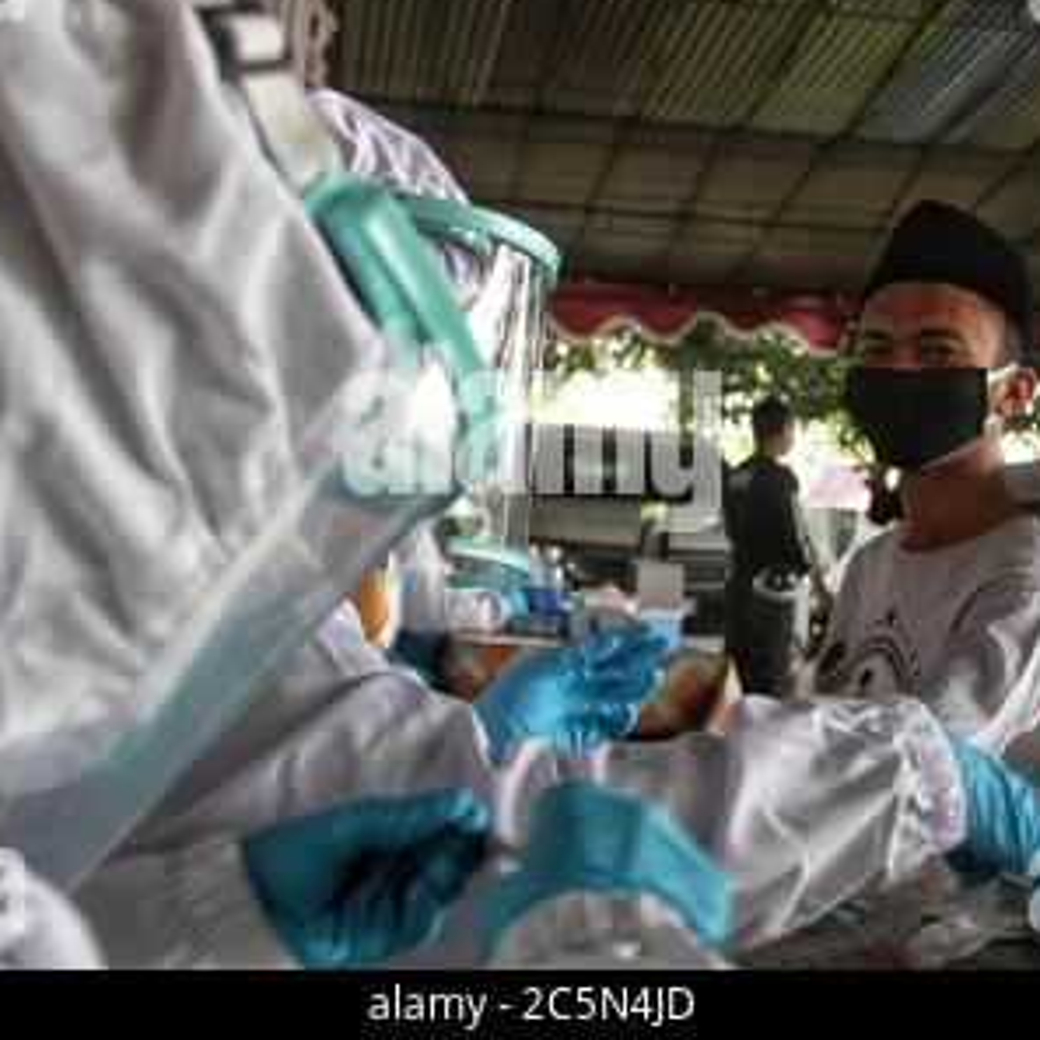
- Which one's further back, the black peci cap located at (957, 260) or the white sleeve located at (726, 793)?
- the black peci cap
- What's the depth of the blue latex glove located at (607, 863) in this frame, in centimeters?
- 82.6 cm
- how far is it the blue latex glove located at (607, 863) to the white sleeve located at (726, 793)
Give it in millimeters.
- 165 mm
